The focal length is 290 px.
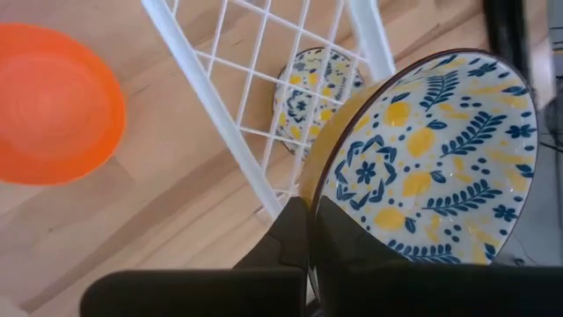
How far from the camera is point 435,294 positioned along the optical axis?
0.036m

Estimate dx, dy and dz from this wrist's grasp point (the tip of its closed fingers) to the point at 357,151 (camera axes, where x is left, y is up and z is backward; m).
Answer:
(-0.027, 0.023, -0.027)

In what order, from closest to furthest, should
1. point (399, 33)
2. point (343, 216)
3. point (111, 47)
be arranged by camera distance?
1. point (343, 216)
2. point (111, 47)
3. point (399, 33)

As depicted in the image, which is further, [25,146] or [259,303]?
[25,146]

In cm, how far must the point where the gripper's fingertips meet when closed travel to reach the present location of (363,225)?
5.2

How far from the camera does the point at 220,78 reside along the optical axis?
12.60 inches

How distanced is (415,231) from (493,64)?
0.087 metres

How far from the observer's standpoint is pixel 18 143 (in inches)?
9.47

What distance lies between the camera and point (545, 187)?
8.288 feet

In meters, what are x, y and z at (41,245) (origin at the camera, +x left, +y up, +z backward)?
(0.225, -0.080, -0.267)

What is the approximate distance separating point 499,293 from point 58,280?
36.0 cm

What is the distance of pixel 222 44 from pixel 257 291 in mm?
318

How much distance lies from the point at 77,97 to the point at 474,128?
303mm

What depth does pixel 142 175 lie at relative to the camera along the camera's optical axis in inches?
11.63

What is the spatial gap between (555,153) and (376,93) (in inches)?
132.16

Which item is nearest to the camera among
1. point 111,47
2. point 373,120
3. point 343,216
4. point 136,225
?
point 343,216

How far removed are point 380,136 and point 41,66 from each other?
0.278 m

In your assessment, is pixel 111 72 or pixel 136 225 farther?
pixel 136 225

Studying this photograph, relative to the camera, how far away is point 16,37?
0.227 m

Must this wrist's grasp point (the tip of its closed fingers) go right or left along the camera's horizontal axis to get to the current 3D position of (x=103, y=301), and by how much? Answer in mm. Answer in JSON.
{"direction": "left", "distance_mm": 33}

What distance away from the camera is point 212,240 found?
1.115 feet

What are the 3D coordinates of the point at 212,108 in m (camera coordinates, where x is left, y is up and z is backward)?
(0.039, 0.030, -0.164)

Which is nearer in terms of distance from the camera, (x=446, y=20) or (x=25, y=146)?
(x=25, y=146)

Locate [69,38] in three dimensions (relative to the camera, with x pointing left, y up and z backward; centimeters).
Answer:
(18.8, 11.0, -25.3)

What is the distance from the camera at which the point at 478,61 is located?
113 mm

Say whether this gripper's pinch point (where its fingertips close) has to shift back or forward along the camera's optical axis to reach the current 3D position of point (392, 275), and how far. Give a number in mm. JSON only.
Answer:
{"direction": "back", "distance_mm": 65}

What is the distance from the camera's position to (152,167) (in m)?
0.299
